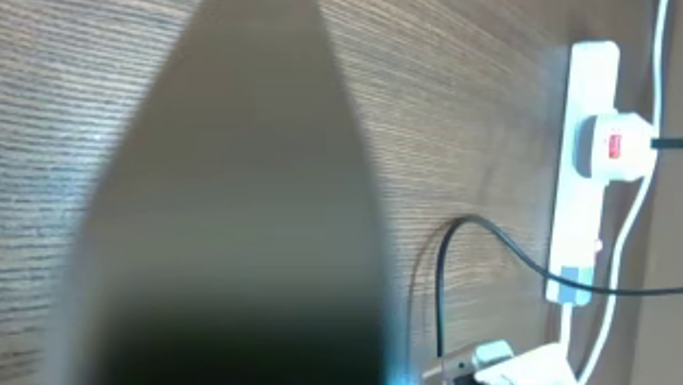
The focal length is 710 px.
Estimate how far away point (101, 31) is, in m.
0.20
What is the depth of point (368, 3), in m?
0.30
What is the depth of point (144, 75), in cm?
21.2
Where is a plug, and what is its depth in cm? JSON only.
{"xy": [621, 157], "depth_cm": 50.9}
